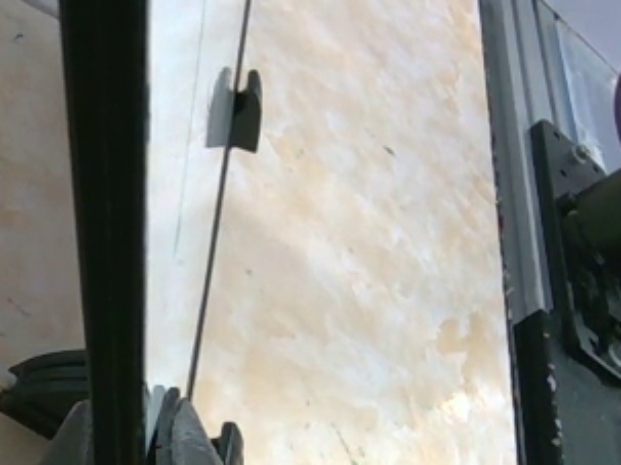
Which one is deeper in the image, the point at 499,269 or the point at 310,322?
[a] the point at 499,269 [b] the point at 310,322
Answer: [a]
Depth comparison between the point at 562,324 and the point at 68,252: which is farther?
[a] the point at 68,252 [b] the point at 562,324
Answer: [b]
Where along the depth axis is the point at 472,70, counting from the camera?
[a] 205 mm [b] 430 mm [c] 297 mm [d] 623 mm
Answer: [d]
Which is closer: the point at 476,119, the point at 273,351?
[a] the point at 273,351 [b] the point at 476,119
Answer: [a]
